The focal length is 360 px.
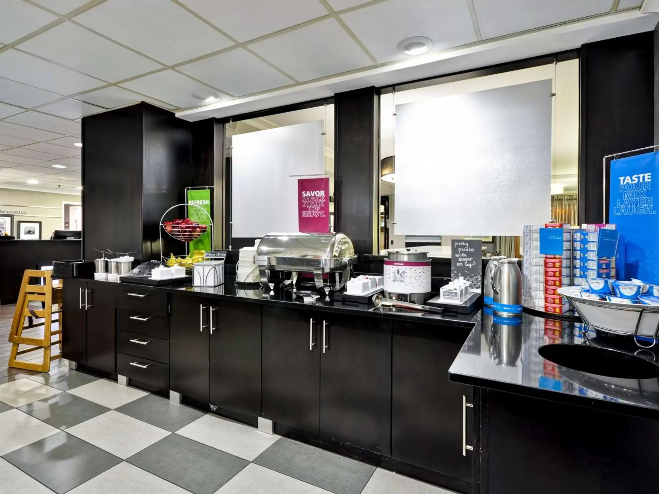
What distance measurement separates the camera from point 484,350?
3.81 ft

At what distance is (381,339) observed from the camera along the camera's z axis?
1971mm

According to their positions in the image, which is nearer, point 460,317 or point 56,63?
point 460,317

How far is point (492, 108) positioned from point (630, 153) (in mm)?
863

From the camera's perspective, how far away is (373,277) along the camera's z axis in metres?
2.40

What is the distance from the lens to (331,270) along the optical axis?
2.39m

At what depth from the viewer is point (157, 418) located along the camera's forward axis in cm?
257

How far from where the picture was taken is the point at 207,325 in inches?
102

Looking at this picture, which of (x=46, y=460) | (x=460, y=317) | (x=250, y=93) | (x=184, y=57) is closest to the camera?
(x=460, y=317)

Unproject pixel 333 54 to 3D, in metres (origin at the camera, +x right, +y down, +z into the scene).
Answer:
(0.03, -1.33, 2.47)

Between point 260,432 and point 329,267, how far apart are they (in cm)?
120

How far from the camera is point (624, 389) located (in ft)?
2.70

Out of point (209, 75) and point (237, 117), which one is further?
point (237, 117)

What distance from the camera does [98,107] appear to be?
11.8ft

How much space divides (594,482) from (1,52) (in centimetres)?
393

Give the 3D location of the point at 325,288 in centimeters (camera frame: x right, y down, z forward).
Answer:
(-3, 29, 248)

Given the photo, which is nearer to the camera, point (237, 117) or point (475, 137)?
point (475, 137)

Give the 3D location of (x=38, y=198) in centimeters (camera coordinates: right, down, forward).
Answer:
(-848, -140, 1053)

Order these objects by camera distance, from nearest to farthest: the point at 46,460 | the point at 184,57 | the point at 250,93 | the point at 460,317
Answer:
the point at 460,317, the point at 46,460, the point at 184,57, the point at 250,93

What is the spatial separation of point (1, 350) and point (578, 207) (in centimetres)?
584

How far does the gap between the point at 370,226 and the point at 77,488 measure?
7.84 ft

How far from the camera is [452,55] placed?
240 centimetres

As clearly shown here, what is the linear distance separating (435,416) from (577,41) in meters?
2.37
